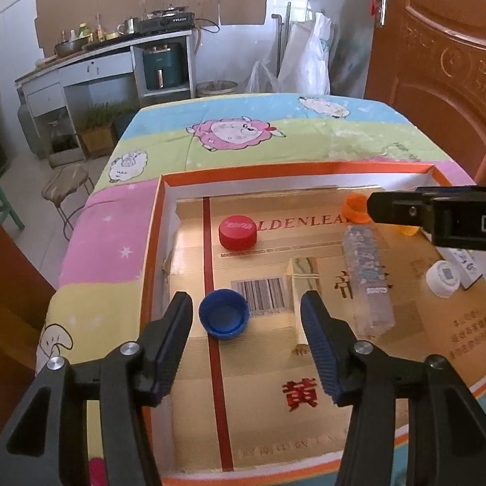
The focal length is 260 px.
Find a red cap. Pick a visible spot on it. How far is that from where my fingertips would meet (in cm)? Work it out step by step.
Where the fingertips would meet: pixel (248, 297), depth: about 13.1 cm
Red cap: pixel (237, 233), depth: about 19.6 cm
Forward = object depth - fingertip depth = 19.6 - 13.1 = 6.5 cm
Right of the fingertips: about -0.8 cm
Down from the fingertips: about -3.2 cm
Total distance = sqrt(forward^2 + right^2 + down^2) = sqrt(6.5^2 + (-0.8)^2 + (-3.2)^2) = 7.3 cm
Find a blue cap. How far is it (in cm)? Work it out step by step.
Location: (224, 312)
Edges: (202, 325), (247, 302)
Span in pixels = sqrt((247 - 202)^2 + (325 - 302)^2) = 51 px
True span: about 3.1 cm
Depth = focal length * true span / span in pixels = 260 * 3.1 / 51 = 15.8 cm
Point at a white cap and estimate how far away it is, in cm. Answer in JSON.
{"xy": [443, 278], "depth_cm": 16.1}
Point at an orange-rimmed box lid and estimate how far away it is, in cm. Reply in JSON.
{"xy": [155, 239], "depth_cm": 18.1}
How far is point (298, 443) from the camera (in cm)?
10.8
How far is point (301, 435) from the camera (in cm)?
11.2
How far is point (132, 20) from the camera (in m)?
1.247
